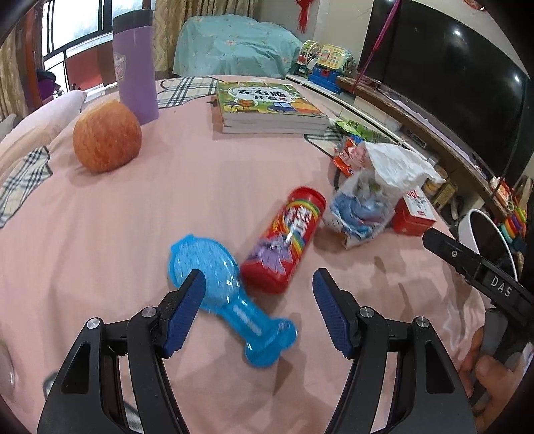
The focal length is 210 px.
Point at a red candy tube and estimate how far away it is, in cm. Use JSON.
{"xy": [287, 240], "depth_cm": 13.3}
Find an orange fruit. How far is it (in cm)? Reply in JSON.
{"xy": [107, 137], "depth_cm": 16.6}
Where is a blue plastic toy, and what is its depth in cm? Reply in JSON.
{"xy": [217, 284], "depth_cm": 12.6}
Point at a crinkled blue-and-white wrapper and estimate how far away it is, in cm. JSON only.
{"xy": [360, 214], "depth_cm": 15.8}
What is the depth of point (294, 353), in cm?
11.1
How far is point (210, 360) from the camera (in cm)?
10.3
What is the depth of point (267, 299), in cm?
13.4
